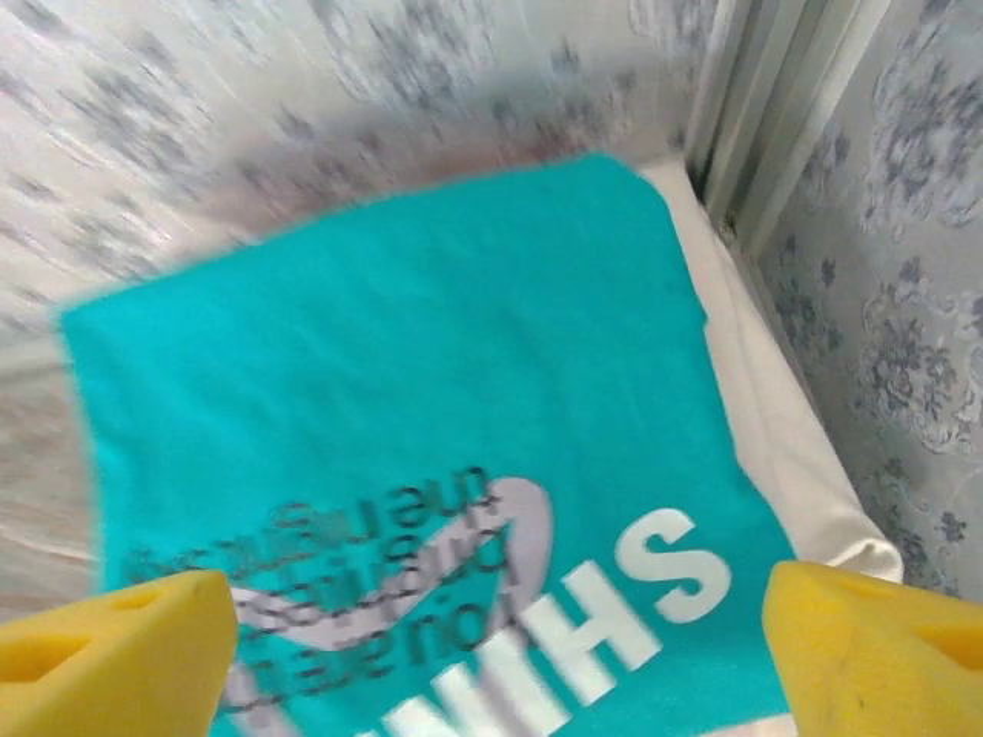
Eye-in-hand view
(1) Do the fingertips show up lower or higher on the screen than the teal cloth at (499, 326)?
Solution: Lower.
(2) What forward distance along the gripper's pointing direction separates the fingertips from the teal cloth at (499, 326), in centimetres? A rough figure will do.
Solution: Roughly 13 centimetres.
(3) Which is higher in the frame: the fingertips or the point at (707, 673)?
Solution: The fingertips.
